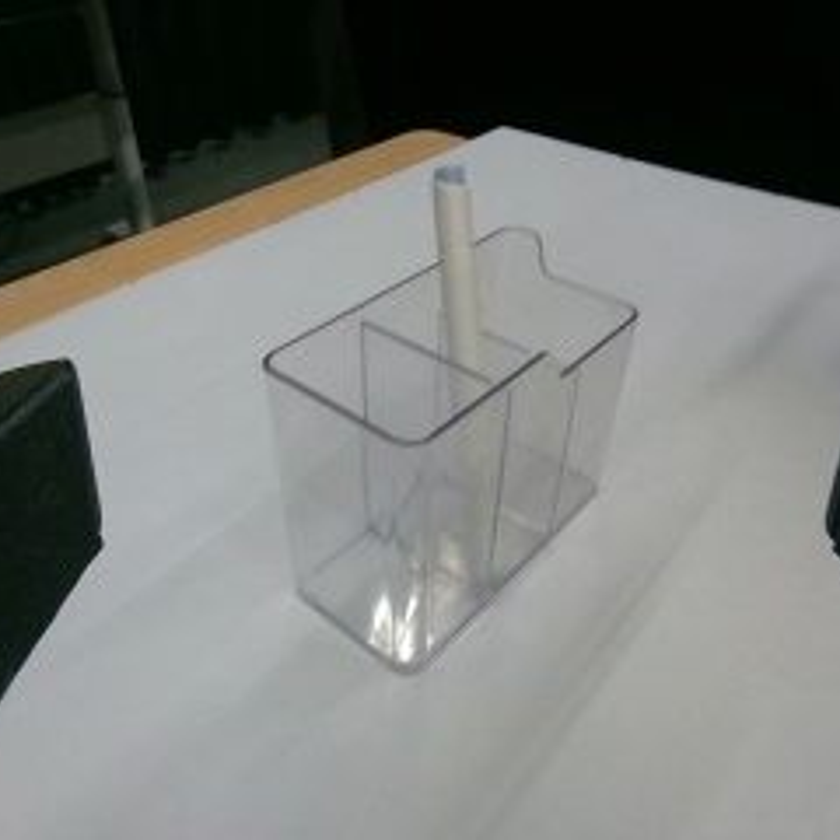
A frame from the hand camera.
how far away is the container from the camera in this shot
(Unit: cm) 21.1 centimeters
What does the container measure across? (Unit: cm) 15.0 centimeters
